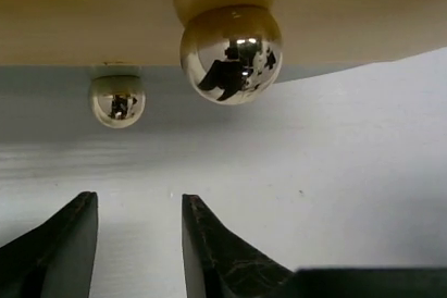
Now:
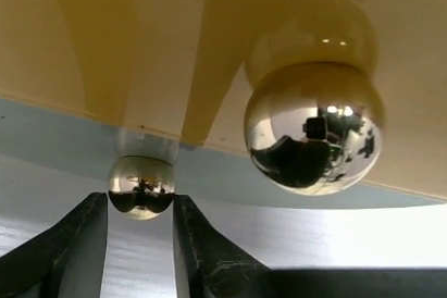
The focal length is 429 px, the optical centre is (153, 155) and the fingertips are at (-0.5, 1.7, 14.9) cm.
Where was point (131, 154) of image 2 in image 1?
[103, 75]
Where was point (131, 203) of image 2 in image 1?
[111, 117]
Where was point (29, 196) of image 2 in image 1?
[25, 122]
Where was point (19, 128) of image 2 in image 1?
[2, 75]
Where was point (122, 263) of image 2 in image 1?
[115, 160]
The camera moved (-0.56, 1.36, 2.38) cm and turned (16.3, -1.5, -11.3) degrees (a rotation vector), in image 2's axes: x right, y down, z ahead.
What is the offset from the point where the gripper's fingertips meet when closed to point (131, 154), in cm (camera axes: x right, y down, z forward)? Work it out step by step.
Match in image 1: (103, 75)
Lens distortion: small
Corrected for the turn = (103, 75) rotated by (-16.3, 1.5, 11.3) degrees = (119, 190)
Parallax in y = 190 - 154 = 36 px
Pixels from centre = 190 - 155 = 35 px
Depth = (focal length * move down - pixels from centre * move ahead) / parallax = (429 * 1.36 - 35 * 2.38) / 36 = (583.44 - 83.3) / 36 = 500.14 / 36 = 13.9 cm
Right of the camera = (x - centre x) * depth / focal length = (131 - 153) * 13.9 / 429 = -0.7 cm
Down from the camera = (y - centre y) * depth / focal length = (154 - 155) * 13.9 / 429 = 0.0 cm
From the fingertips = (right, down, depth) - fingertips = (-0.7, 0.0, 13.9) - (-0.5, 1.7, 14.9) = (-0.2, -1.7, -1.0) cm
Between the fingers? no
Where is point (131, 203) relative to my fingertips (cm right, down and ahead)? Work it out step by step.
Match in image 1: (111, 117)
Lens distortion: small
Corrected for the turn = (111, 117) rotated by (-16.3, 1.5, 11.3) degrees = (118, 233)
Parallax in y = 233 - 203 = 30 px
Pixels from centre = 233 - 155 = 78 px
Depth = (focal length * move down - pixels from centre * move ahead) / parallax = (429 * 1.36 - 78 * 2.38) / 30 = (583.44 - 185.64) / 30 = 397.8 / 30 = 13.3 cm
Right of the camera = (x - centre x) * depth / focal length = (131 - 153) * 13.3 / 429 = -0.7 cm
Down from the camera = (y - centre y) * depth / focal length = (203 - 155) * 13.3 / 429 = 1.5 cm
From the fingertips = (right, down, depth) - fingertips = (-0.7, 1.5, 13.3) - (-0.5, 1.7, 14.9) = (-0.2, -0.2, -1.6) cm
Between the fingers? maybe
